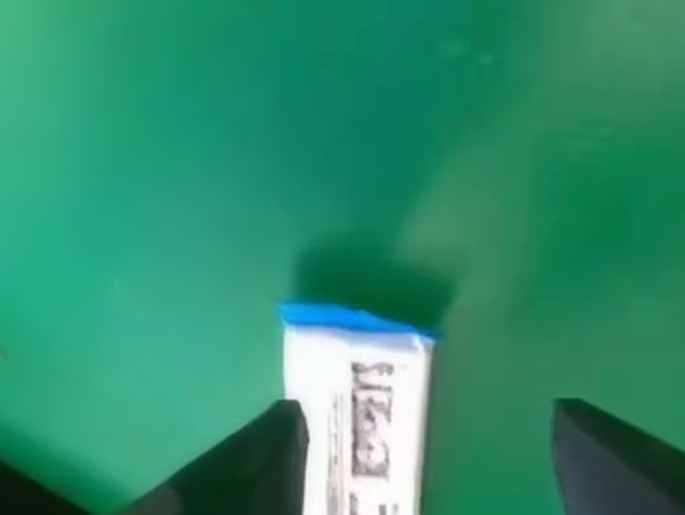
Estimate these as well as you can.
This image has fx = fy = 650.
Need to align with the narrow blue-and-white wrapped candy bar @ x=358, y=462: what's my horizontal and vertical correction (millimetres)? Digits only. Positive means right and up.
-15, -22
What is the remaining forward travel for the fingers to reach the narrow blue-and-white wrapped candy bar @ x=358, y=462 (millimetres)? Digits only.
26
